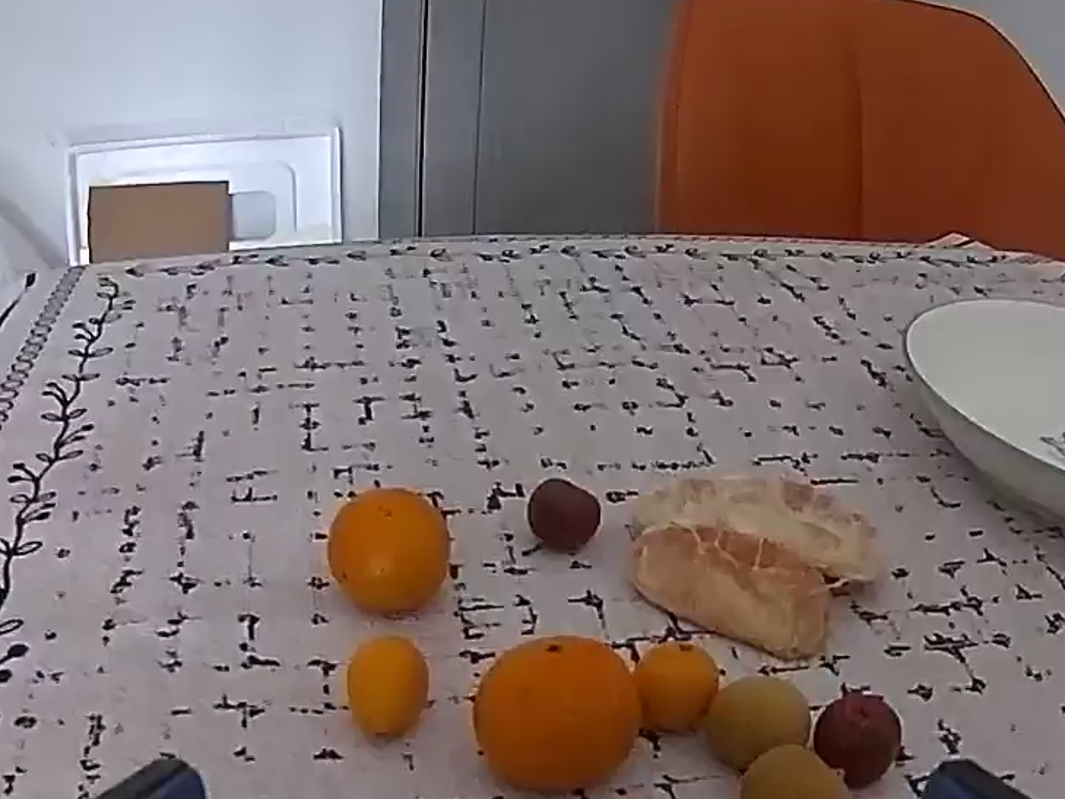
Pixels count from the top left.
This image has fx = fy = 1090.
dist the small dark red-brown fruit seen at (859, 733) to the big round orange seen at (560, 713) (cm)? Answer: 8.1 centimeters
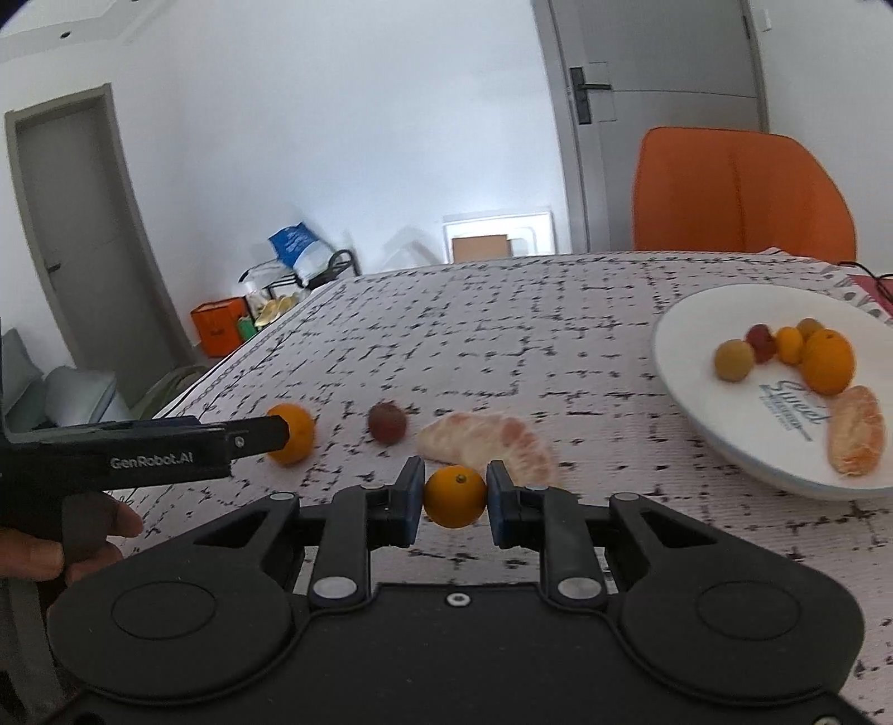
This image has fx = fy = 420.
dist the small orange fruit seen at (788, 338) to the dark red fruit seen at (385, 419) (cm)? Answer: 26.8 centimeters
